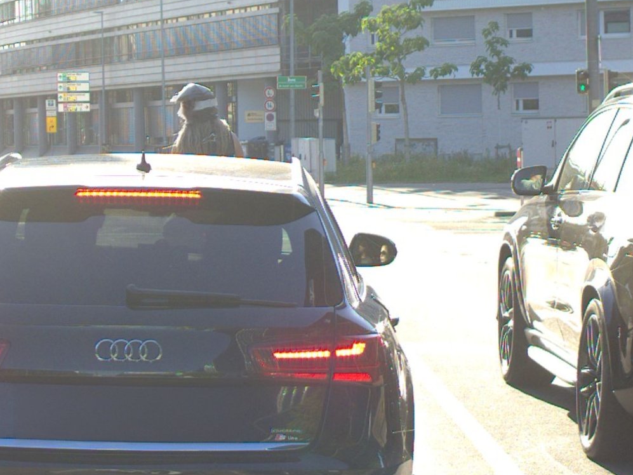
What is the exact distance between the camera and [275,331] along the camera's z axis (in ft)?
21.6

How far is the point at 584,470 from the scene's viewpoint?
10096 millimetres

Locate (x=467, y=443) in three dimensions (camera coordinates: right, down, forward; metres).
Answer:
(0.75, 1.01, 10.81)

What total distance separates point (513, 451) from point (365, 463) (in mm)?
4318

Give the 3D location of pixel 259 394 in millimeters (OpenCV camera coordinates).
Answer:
(-172, 472, 6626)

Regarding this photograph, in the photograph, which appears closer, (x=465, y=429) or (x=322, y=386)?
(x=322, y=386)

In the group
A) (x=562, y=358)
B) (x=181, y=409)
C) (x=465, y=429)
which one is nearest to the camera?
(x=181, y=409)

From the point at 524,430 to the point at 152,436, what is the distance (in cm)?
500

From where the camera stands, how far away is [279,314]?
6668 mm

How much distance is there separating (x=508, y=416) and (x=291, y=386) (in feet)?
17.7

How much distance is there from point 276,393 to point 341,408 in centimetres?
22

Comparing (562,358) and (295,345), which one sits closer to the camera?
(295,345)

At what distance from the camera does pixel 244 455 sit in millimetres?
6591

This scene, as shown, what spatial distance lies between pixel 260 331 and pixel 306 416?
0.95 ft

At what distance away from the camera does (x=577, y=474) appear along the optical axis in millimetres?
9961

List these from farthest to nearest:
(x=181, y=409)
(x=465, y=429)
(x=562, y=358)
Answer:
(x=562, y=358), (x=465, y=429), (x=181, y=409)

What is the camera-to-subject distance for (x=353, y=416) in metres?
6.60

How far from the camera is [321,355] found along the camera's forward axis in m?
6.60

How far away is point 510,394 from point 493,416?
947 millimetres

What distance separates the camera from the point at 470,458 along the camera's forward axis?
10346 mm

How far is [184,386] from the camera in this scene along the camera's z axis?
252 inches

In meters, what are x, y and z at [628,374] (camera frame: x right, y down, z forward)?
(1.41, 0.61, 9.92)

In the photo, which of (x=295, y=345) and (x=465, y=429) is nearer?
(x=295, y=345)
